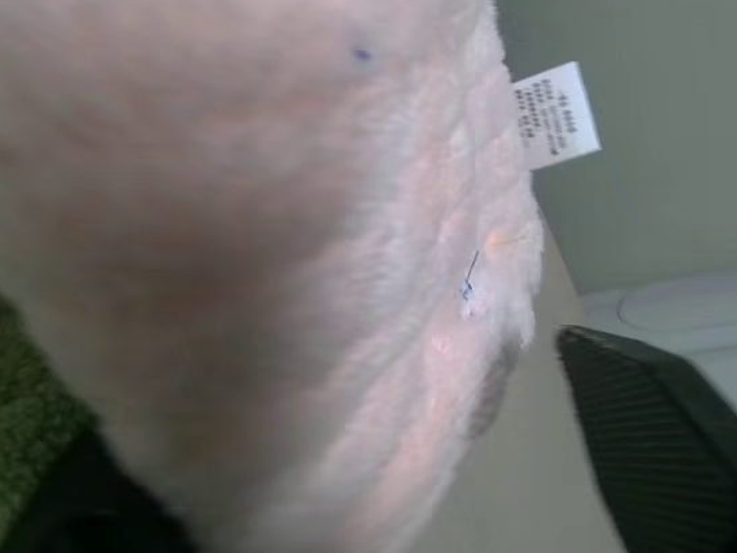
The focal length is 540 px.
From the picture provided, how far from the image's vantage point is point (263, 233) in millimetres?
64

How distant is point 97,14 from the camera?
0.056m

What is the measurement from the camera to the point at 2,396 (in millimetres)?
72

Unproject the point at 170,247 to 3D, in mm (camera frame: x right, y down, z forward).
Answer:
(-23, -3, 61)

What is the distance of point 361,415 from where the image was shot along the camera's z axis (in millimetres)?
64

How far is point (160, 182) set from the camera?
0.059 m

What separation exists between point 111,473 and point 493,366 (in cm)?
7.1

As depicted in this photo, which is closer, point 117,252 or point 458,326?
point 117,252

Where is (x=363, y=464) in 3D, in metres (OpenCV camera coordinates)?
(-0.001, 0.023, 0.064)

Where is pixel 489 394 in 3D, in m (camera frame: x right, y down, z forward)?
(0.023, 0.023, 0.103)

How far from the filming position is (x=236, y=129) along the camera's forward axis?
0.062 metres

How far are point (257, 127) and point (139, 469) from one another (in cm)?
4.3

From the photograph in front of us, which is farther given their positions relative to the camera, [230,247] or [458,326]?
[458,326]

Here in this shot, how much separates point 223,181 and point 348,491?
1.55 inches

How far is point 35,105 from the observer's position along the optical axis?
2.20 inches

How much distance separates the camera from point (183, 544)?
2.53 inches

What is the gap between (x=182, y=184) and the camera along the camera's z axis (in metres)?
0.060

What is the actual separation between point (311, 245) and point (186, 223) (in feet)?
0.048

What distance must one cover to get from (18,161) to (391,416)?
0.171 feet
